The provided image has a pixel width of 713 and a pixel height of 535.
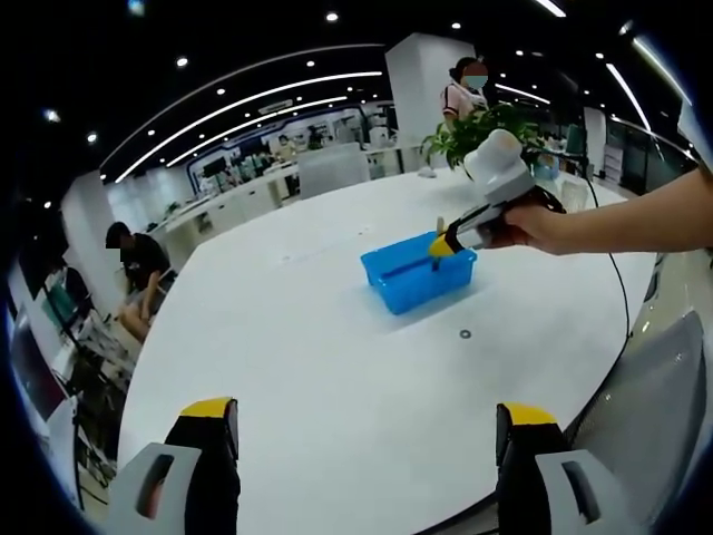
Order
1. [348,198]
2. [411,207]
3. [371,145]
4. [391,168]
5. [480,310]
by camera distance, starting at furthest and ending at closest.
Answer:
[391,168], [371,145], [348,198], [411,207], [480,310]

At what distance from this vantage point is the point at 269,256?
0.614 metres

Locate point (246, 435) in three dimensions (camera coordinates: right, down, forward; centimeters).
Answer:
(-15.8, 19.2, 23.2)

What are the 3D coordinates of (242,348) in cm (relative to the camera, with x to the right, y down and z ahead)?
(-21.9, 10.5, 35.8)

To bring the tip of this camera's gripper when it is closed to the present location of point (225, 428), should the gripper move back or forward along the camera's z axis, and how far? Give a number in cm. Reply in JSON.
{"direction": "back", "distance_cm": 4.5}

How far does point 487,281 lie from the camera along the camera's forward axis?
38.1 centimetres

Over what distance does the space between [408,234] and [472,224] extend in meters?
0.309

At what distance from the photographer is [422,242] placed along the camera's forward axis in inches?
17.32

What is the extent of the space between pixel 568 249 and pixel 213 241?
3.887ft

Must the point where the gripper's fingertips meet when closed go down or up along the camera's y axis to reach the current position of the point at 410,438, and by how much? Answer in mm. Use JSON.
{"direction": "down", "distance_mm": 102}

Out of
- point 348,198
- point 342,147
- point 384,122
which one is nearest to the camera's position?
point 348,198

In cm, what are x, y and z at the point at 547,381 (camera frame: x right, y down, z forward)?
(22.3, 11.7, 21.4)

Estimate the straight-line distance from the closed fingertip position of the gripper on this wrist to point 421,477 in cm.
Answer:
15.1

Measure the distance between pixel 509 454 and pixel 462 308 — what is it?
0.984ft

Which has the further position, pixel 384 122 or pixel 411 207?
pixel 384 122

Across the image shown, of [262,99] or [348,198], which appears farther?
[262,99]

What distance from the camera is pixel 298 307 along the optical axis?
1.374 feet

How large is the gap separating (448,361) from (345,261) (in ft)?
1.038

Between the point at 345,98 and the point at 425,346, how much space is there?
220.25 inches

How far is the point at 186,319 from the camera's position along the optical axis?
45.8 centimetres

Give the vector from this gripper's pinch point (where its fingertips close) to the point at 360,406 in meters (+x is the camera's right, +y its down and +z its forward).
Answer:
(-0.013, 0.081, 0.138)

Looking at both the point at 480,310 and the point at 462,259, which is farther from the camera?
the point at 462,259

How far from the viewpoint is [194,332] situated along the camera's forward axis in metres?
0.413

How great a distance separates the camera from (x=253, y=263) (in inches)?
23.68

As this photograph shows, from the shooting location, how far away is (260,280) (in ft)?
1.716

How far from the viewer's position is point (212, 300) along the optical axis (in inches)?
19.68

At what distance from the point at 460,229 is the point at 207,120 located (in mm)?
5823
